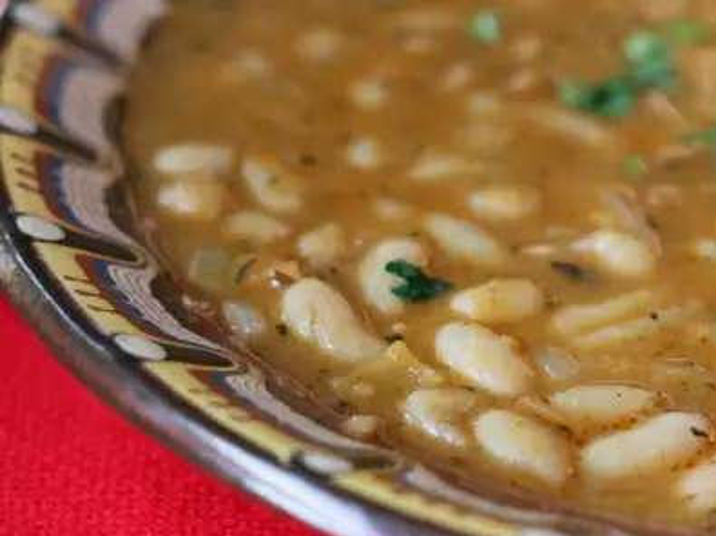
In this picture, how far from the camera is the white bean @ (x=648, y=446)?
24.1 cm
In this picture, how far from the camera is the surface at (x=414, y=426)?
24.4 cm
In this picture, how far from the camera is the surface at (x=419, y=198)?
28.3 cm
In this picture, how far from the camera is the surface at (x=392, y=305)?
26.2 cm
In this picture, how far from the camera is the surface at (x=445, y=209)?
28.2 cm
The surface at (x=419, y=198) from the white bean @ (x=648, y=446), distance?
5.9 cm
